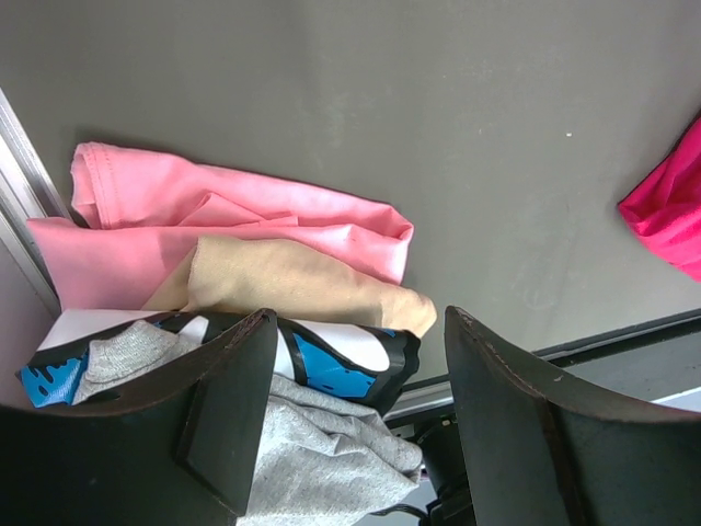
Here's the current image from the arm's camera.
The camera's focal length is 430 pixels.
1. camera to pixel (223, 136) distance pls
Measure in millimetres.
234 mm
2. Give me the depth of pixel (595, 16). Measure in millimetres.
247 mm
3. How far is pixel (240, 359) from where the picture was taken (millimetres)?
106 mm
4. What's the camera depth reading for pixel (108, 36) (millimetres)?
196 mm
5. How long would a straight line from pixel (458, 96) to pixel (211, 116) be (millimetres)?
142 mm
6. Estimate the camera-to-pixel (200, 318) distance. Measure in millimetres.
223 mm
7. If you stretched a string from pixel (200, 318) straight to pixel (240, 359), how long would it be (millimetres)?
128 mm
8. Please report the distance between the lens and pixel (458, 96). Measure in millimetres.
255 mm
